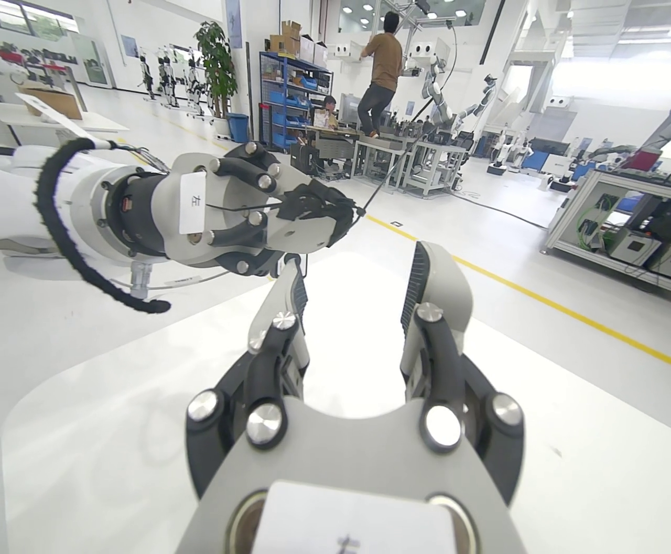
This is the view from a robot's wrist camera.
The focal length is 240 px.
**In this picture, how far from the camera is the point at 343,325? Give it in meters. Number only.**
0.44

**Could you estimate how far the point at 101,51 is from the camera? Give it in meters. Number only.**
4.73

**Tell me which of the point at 218,64 and the point at 359,237 is more distant from the lens.**
point at 218,64

**What is the distance between the camera and the point at 235,72? Give it in meters. Number only.**
4.28

